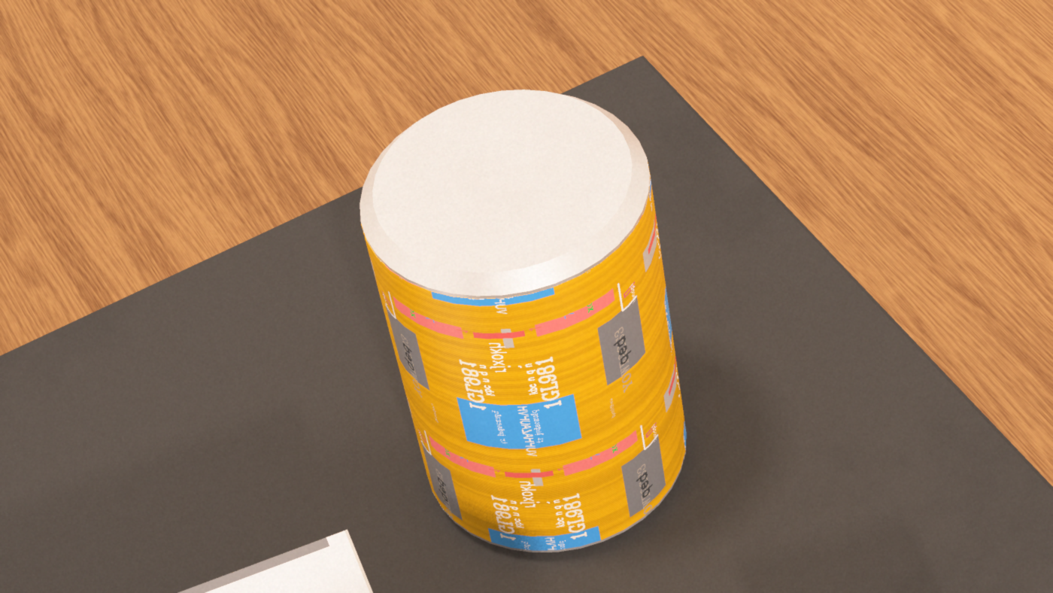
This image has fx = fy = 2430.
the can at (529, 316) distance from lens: 59 cm
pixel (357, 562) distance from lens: 63 cm
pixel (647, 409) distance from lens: 64 cm
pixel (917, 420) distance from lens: 68 cm
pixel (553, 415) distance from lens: 62 cm
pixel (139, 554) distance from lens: 69 cm
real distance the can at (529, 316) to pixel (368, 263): 17 cm
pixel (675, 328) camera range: 72 cm
